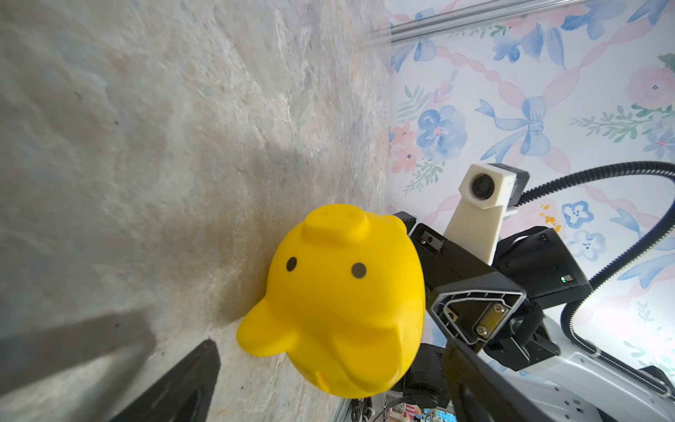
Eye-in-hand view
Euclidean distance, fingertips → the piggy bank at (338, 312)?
Close to 14 millimeters.
